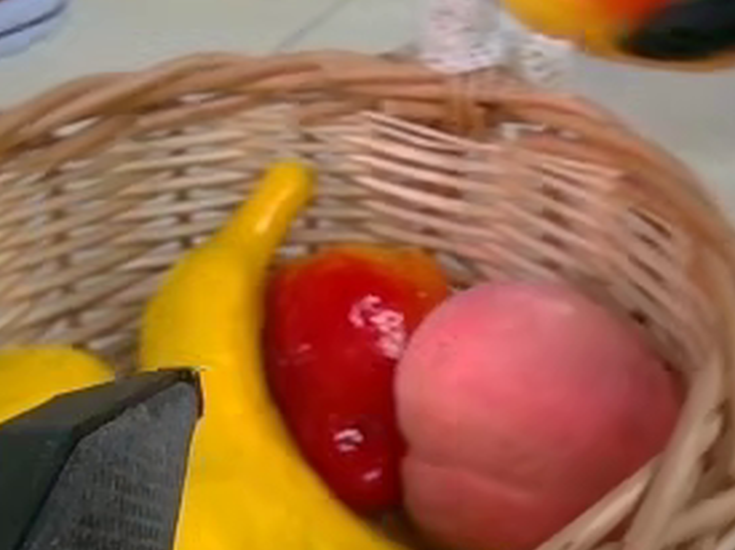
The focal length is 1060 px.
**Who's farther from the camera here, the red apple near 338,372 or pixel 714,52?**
Pixel 714,52

